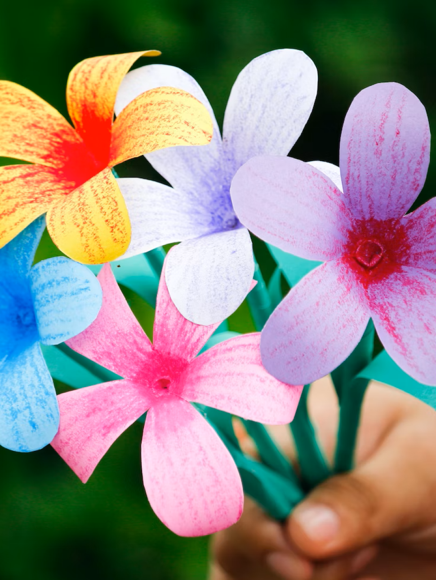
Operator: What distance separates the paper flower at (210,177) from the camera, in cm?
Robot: Its depth is about 29.5 centimeters.
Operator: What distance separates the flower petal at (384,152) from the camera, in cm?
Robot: Its depth is about 26.3 centimeters.
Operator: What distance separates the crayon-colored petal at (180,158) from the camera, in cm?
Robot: Its depth is about 29.4 centimeters.
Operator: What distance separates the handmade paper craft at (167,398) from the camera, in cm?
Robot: Its depth is about 27.4 centimeters.
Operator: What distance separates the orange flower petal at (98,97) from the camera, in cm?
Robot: Its depth is about 28.9 centimeters.
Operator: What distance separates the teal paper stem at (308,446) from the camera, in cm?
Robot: Its depth is about 34.8 centimeters.
